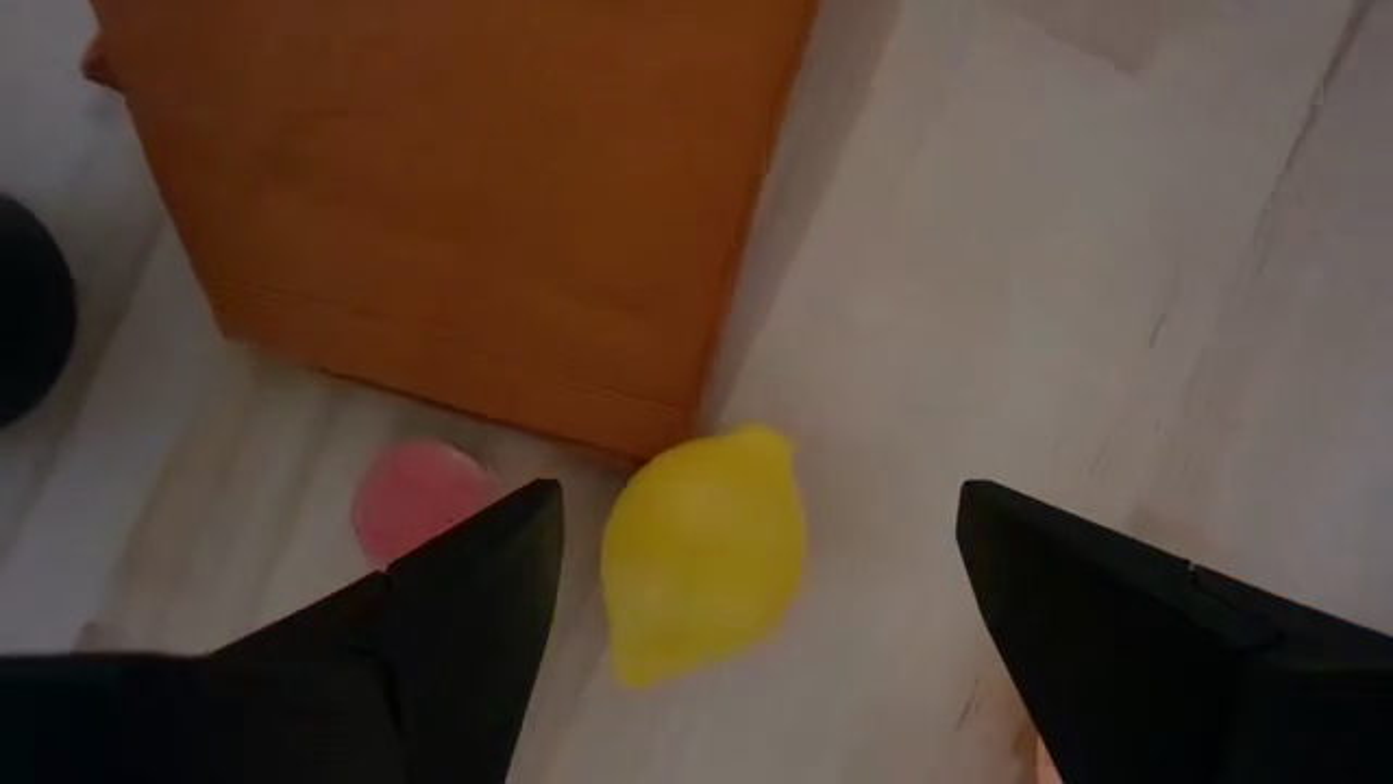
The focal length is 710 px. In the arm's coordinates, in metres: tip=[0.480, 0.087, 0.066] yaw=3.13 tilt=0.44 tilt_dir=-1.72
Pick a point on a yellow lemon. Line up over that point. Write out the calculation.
Yellow lemon: at (704, 554)
Spot straight below the gripper: (743, 509)
Error right in the picture ~ -0.008 m
Error up in the picture ~ -0.008 m
Picture right, in the arm's axes = (cos(yaw), sin(yaw)) = (cos(3.13), sin(3.13)) = (-1.000, 0.012)
Picture up, in the arm's axes = (-sin(yaw), cos(yaw)) = (-0.012, -1.000)
Move = error right * picture right + error up * picture up = -0.008 * (-1.000, 0.012) + (-0.008) * (-0.012, -1.000) = (0.008, 0.008) m
Target = tip + move = (0.480, 0.087) + (0.008, 0.008) = (0.488, 0.095) m
Length of the move = sqrt(0.008**2 + 0.008**2) = 0.011 m
Lined up already (within 0.02 m)? 0.011 < 0.02, so yes
